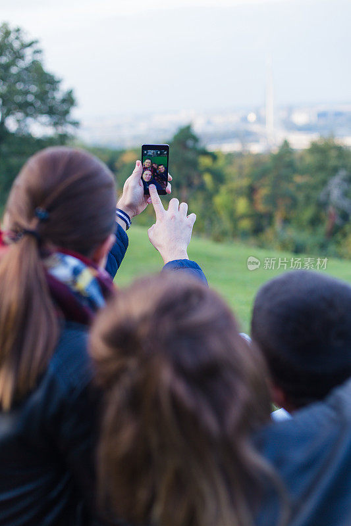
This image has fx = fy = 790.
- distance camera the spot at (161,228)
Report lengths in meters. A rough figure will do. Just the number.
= 2.0
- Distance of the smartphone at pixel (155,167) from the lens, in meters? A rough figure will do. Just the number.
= 2.2
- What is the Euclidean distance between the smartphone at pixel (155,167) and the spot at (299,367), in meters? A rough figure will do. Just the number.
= 0.8
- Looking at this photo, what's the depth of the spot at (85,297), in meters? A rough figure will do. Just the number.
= 1.5
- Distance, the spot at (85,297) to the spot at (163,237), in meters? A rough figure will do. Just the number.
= 0.5
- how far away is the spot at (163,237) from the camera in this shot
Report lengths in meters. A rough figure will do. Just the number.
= 2.0
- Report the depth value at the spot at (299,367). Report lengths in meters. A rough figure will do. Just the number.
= 1.6
